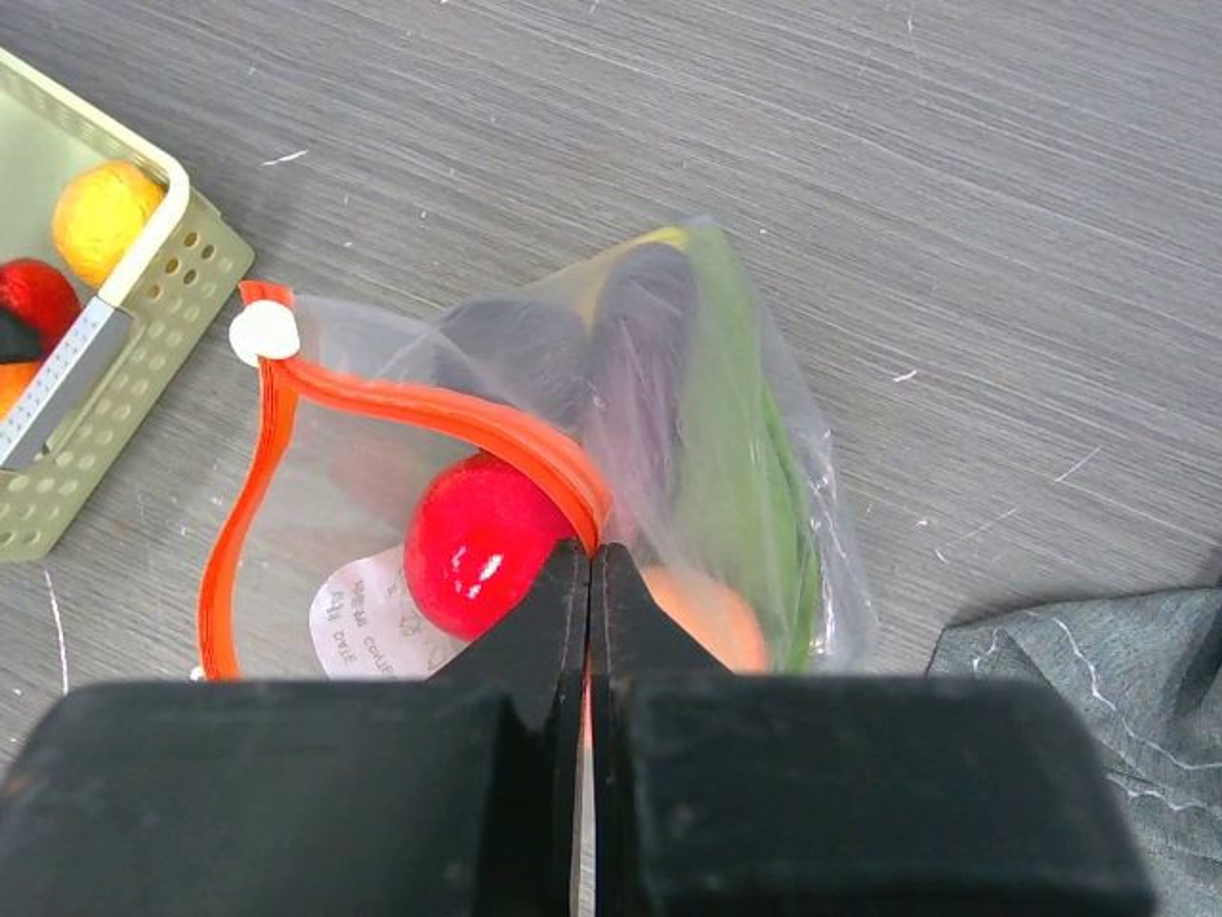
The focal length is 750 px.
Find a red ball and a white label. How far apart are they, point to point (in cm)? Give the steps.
Red ball: at (485, 530), depth: about 27.1 cm
White label: at (371, 631), depth: about 28.0 cm
Difference in the image plane: about 5.9 cm
Depth difference = 28.0 - 27.1 = 0.9 cm
Distance = sqrt(difference in the image plane^2 + depth difference^2) = sqrt(5.9^2 + 0.9^2) = 6.0 cm
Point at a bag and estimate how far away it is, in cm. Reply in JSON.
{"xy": [621, 400], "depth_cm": 36.5}
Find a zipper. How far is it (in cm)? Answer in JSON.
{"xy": [451, 405], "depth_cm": 15.2}
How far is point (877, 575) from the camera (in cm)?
36.0
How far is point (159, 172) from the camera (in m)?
0.329
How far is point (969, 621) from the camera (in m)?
0.355
